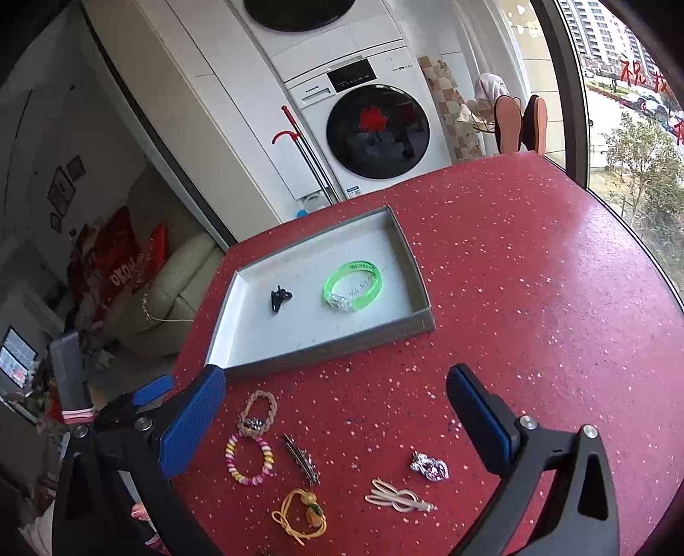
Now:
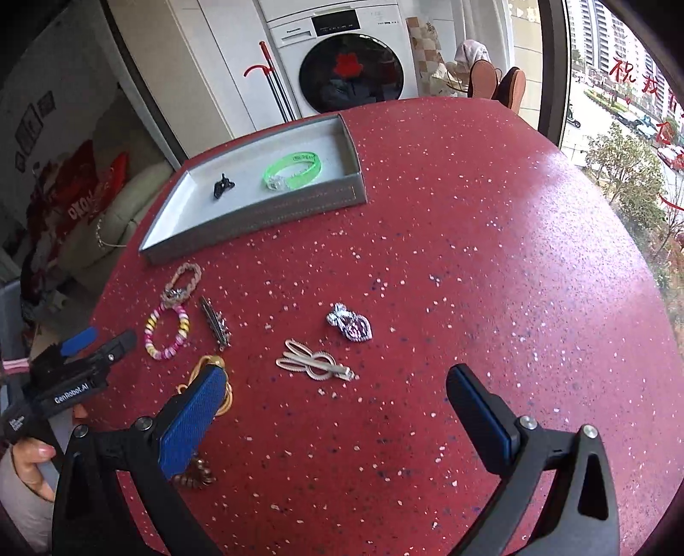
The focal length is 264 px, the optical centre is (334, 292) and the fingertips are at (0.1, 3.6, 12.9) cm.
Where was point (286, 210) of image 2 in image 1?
[357, 344]
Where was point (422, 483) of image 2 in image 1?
out of view
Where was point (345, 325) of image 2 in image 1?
[426, 469]
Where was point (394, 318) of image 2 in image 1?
[467, 457]
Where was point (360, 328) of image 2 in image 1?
[439, 470]
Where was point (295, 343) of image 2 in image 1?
[381, 482]
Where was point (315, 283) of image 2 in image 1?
[395, 425]
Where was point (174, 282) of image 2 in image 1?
[249, 410]
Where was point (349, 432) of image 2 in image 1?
[427, 547]
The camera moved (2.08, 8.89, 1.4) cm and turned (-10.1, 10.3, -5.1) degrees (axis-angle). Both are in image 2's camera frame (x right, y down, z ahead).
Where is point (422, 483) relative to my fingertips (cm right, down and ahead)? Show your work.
In image 1: out of view, so can't triangulate
Estimated depth: about 11.7 cm
Right of the camera: about 5.1 cm
Down from the camera: about 11.1 cm
From the fingertips = (right, down, depth) - fingertips = (5.1, 11.1, 11.7) - (0.1, 3.6, 12.9) = (5.0, 7.5, -1.2) cm
Would closing now pinch that exact spot? no
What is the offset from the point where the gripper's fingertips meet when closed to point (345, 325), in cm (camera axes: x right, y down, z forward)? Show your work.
In image 1: (426, 469)
Lens distortion: too large to triangulate
Estimated depth: about 18.0 cm
Right of the camera = (x - centre x) * depth / focal length = (345 - 334) * 18.0 / 264 = 0.8 cm
Down from the camera = (y - centre y) * depth / focal length = (325 - 292) * 18.0 / 264 = 2.2 cm
From the fingertips = (right, down, depth) - fingertips = (0.8, 2.2, 18.0) - (0.1, 3.6, 12.9) = (0.7, -1.4, 5.1) cm
Would closing now pinch that exact spot? no
